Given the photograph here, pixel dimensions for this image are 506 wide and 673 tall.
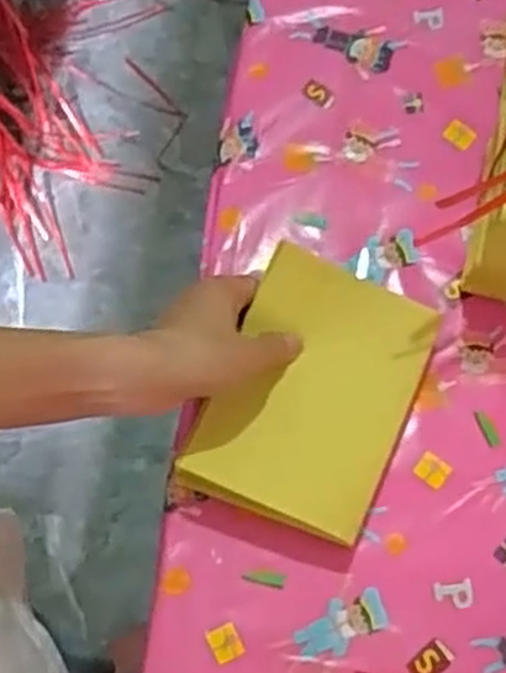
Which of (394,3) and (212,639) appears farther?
(394,3)

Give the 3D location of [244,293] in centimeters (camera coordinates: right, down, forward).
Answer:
(-0.4, -2.5, 55.9)

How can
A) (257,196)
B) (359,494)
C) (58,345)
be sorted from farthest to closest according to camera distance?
(257,196) > (359,494) > (58,345)

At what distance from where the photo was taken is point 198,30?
155.7 cm

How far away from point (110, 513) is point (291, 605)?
0.788m

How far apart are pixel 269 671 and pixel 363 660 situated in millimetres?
58

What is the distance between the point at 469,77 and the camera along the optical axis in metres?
0.678

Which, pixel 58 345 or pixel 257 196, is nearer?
pixel 58 345

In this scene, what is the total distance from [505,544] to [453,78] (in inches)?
13.43

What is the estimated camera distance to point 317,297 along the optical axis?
57.8cm

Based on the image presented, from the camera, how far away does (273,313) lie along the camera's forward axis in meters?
0.570

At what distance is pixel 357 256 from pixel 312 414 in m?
0.135

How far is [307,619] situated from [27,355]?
24.5 centimetres

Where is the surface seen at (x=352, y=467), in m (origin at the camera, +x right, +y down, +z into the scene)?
(0.060, 0.080, 0.544)

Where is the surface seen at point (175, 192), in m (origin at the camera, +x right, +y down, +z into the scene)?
(-0.120, -0.224, 1.474)

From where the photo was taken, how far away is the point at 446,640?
21.57 inches

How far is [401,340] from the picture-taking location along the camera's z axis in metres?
0.575

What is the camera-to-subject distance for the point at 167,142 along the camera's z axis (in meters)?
1.542

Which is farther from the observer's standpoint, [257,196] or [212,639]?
[257,196]

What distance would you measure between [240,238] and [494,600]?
0.302m

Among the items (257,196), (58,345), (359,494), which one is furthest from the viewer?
(257,196)

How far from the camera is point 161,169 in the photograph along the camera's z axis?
1.487 metres

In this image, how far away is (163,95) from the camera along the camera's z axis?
1.544 metres
